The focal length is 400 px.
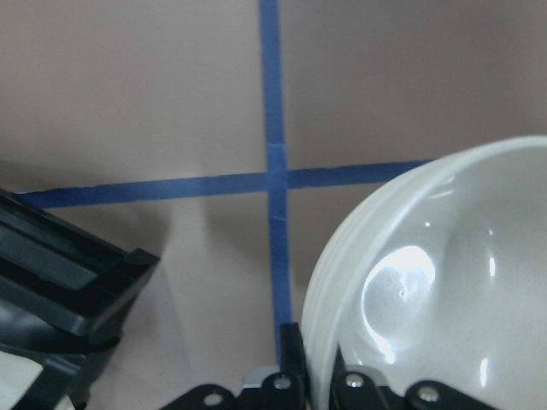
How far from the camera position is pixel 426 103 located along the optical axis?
0.660 feet

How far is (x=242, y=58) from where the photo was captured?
0.20 metres

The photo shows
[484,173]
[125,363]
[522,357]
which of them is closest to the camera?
[484,173]

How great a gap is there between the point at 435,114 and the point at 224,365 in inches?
6.89

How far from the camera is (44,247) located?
0.562 ft

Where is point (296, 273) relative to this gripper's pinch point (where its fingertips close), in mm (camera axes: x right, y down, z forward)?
(-2, -22, 51)

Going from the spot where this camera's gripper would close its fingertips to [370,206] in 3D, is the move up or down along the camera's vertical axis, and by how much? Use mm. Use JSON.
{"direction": "up", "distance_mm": 58}

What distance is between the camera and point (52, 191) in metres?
0.20

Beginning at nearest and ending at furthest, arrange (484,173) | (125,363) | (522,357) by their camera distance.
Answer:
1. (484,173)
2. (522,357)
3. (125,363)

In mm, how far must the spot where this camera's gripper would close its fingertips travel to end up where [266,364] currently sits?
68

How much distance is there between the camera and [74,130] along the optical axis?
200mm

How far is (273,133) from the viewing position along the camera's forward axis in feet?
0.66

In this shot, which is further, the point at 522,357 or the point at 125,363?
the point at 125,363

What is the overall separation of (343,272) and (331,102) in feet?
0.33

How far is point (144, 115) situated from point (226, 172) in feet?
0.16

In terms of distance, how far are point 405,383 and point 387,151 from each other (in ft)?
0.38

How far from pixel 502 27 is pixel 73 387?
0.27m

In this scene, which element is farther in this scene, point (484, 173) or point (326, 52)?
point (326, 52)

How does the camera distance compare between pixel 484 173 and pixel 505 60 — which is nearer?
pixel 484 173

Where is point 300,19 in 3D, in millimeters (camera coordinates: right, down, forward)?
(12, -92, 194)

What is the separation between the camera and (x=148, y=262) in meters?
0.20

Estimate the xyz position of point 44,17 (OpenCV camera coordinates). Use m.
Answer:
(-0.113, -0.092, 0.192)

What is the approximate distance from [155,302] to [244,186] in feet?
0.26

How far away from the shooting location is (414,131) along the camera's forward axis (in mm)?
204

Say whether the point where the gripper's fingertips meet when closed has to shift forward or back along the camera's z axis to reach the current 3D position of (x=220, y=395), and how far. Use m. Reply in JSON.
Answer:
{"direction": "back", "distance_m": 0.055}

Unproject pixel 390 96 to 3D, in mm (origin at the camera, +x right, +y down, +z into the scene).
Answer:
(58, -56, 200)

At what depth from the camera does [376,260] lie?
0.651 feet
